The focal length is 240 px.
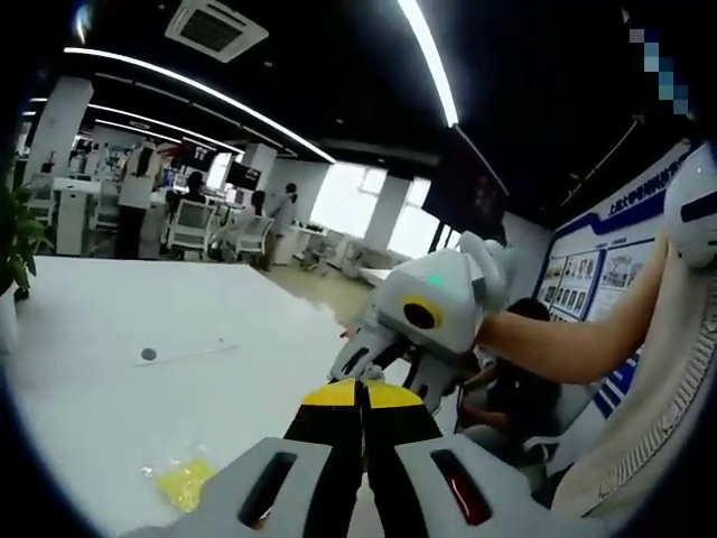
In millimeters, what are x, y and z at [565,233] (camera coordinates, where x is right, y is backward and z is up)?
(3399, -2867, 607)

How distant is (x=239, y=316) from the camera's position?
68.7cm

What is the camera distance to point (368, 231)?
212.50 inches

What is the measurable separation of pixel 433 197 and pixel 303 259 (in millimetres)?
4408

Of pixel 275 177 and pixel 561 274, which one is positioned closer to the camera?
pixel 561 274

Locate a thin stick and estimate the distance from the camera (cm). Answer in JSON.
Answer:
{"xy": [202, 353], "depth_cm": 44.5}

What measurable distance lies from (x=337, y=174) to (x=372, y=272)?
13.557ft

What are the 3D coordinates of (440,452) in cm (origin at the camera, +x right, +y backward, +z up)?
(2.1, -4.8, -5.0)

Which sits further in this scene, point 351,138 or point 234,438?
point 351,138

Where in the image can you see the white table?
[101,381]

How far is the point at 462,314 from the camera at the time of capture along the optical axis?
5.02 inches

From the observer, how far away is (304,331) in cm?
77.5

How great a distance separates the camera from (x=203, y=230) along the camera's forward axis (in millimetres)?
2260

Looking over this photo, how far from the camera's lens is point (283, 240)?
4.057m

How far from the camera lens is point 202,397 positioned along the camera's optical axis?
0.331 metres

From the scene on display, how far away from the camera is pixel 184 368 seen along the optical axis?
1.218 feet

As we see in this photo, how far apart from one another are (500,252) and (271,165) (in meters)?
7.118

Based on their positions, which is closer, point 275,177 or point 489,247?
point 489,247

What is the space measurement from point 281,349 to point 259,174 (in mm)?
3560
